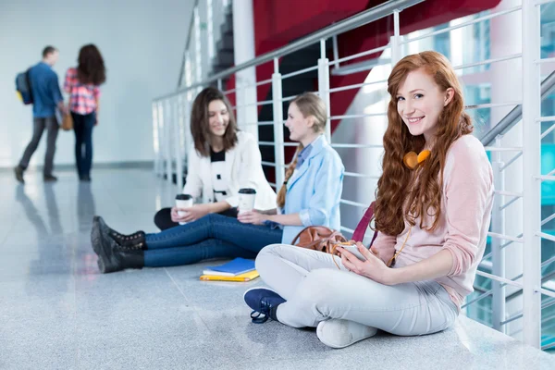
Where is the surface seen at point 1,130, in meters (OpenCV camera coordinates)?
(-3.91, -0.77, 9.40)

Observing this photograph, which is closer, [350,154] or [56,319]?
[56,319]

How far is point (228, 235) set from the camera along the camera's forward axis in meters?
2.72

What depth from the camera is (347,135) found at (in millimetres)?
5457

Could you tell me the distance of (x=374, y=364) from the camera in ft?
5.10

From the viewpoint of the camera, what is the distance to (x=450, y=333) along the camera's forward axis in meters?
1.75

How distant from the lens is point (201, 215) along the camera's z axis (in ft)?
9.43

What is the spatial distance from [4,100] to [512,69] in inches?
313

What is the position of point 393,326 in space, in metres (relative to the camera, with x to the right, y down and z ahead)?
(0.29, 0.35, 1.66)

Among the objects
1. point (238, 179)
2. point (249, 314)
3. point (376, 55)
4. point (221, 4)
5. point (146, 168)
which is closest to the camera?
point (249, 314)

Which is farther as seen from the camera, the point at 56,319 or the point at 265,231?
the point at 265,231

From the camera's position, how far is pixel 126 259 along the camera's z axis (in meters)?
2.71

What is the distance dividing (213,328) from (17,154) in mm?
8365

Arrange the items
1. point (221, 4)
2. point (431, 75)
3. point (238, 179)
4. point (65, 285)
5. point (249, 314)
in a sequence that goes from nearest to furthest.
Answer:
point (431, 75), point (249, 314), point (65, 285), point (238, 179), point (221, 4)

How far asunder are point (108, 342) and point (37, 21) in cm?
852

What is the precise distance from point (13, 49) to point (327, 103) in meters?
7.77

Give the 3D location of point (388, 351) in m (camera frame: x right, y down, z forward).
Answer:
(0.28, 0.41, 1.64)

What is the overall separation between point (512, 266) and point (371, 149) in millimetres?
2210

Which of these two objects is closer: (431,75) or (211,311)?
(431,75)

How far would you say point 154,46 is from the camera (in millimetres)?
9734

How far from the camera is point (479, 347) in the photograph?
5.38 feet

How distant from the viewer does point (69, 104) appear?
287 inches

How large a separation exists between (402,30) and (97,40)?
6.41 metres
